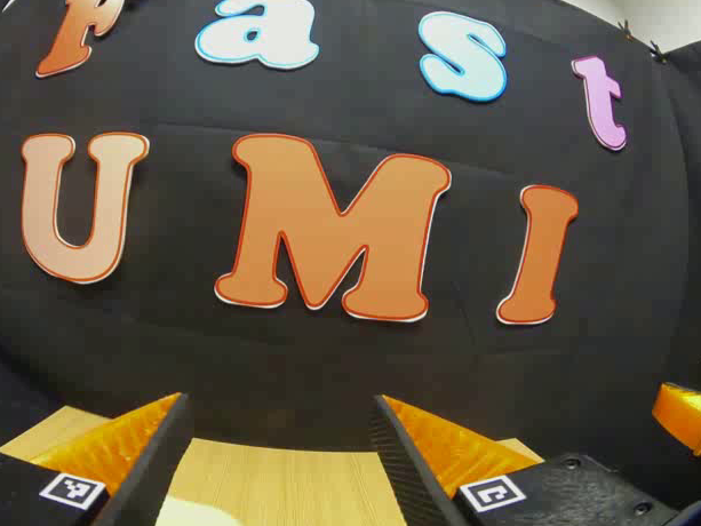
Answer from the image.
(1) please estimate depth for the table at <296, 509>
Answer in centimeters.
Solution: I'd say 52.4 centimeters.
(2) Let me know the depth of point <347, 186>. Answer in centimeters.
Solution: It's about 60.6 centimeters away.
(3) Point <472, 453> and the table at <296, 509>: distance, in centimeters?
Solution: Approximately 62.7 centimeters.
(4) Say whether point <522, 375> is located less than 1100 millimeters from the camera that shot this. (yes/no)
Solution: Yes.
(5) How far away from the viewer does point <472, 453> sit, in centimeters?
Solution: 9.9 centimeters.
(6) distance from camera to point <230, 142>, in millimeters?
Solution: It's about 569 millimeters away.
